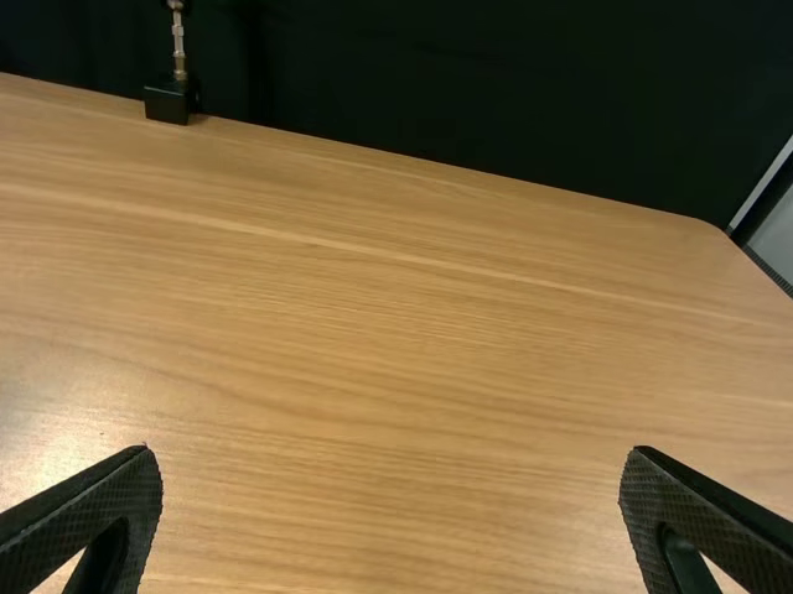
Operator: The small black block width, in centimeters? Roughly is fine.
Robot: 5 cm
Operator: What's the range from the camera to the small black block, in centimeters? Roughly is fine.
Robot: 52 cm
